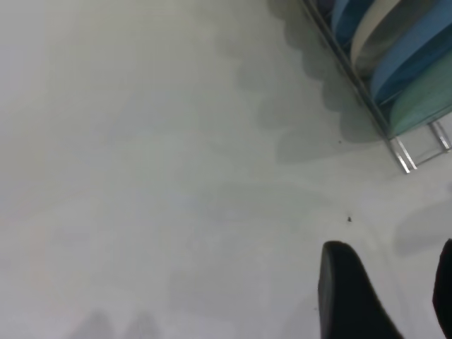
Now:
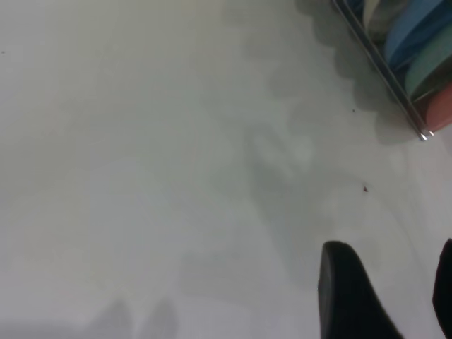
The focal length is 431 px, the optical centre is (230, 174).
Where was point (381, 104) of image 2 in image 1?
[365, 137]
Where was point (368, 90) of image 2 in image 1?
[354, 123]
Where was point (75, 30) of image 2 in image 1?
[72, 52]
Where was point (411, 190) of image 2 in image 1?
[393, 221]
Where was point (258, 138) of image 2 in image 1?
[247, 165]
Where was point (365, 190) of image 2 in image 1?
[349, 220]
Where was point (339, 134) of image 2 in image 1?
[325, 164]
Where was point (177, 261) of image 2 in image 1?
[161, 285]
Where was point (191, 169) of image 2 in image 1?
[179, 193]
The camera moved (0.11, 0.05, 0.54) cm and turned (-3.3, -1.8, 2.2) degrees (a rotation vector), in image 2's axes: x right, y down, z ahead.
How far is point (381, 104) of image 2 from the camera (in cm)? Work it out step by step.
Match in image 1: (365, 137)
Lens distortion: small
Corrected for the turn = (365, 137) rotated by (3.3, 1.8, -2.2) degrees = (379, 106)
Shift in x = 379 - 381 = -2 px, too small to triangulate
Estimated depth ≈ 42.6 cm
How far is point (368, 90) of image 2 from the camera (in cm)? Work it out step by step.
Match in image 1: (354, 123)
Lens distortion: small
Corrected for the turn = (354, 123) rotated by (3.3, 1.8, -2.2) degrees = (367, 92)
Shift in y = 92 - 90 = 2 px, too small to triangulate
Estimated depth ≈ 42.5 cm
